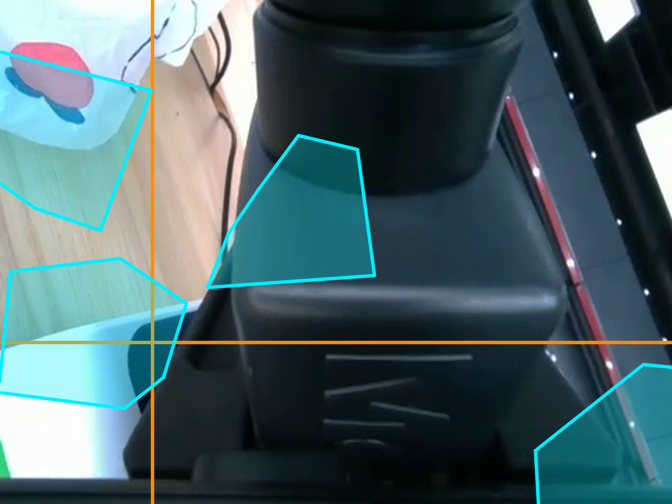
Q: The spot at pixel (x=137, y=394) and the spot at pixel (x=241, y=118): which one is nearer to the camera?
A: the spot at pixel (x=137, y=394)
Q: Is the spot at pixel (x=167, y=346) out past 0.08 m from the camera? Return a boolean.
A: true
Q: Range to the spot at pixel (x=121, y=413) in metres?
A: 0.098 m
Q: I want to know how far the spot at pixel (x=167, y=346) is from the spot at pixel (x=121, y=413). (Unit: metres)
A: 0.022 m
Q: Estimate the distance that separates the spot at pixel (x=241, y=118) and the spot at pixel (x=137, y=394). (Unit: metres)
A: 0.468 m
